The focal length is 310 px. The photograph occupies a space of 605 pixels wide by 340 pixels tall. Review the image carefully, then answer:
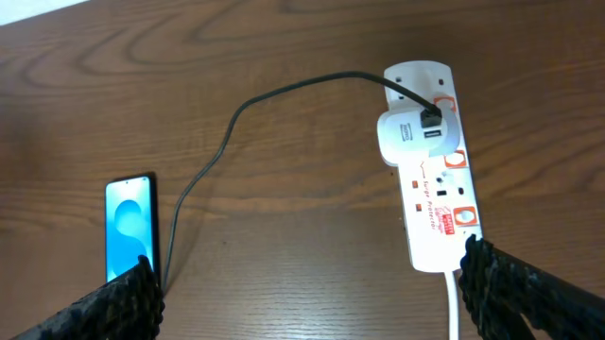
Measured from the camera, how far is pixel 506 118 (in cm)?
30.6

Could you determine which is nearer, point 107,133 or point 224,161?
point 224,161

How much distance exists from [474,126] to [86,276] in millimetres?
507

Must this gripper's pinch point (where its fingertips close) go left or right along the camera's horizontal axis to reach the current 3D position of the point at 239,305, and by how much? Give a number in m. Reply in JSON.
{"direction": "left", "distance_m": 0.068}

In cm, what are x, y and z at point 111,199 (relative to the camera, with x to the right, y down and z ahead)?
(-24.9, 4.1, 40.2)

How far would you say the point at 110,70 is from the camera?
1.457 feet

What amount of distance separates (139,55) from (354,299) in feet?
1.409

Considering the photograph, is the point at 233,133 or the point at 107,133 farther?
the point at 107,133

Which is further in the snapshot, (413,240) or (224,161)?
(224,161)

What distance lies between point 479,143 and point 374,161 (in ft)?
0.345

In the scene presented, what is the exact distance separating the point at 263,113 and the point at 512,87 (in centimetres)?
26.8

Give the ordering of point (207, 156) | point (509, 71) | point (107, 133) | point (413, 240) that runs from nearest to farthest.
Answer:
point (413, 240) < point (509, 71) < point (207, 156) < point (107, 133)

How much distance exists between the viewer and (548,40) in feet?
1.001

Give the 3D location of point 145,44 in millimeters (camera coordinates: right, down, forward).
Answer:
(-220, -177, 434)

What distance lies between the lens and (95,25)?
0.464m

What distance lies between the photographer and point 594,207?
277 millimetres

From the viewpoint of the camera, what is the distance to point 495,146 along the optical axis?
0.998 ft

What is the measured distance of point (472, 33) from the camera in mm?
324

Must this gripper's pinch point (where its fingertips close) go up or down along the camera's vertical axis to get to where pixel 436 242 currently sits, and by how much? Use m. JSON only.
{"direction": "down", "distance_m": 0.033}

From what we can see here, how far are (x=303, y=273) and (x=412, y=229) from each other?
12.5 centimetres

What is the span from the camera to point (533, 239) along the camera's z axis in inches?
11.23

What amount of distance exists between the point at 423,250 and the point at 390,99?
14.9cm

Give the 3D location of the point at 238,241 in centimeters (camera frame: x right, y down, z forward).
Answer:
(-7.1, 8.5, 35.7)

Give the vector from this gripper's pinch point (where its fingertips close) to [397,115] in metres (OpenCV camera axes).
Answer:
(0.088, -0.082, 0.179)

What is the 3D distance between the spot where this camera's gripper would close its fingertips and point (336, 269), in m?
0.245

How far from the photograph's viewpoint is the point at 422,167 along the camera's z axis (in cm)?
29.3

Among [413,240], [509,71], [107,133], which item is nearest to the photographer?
[413,240]
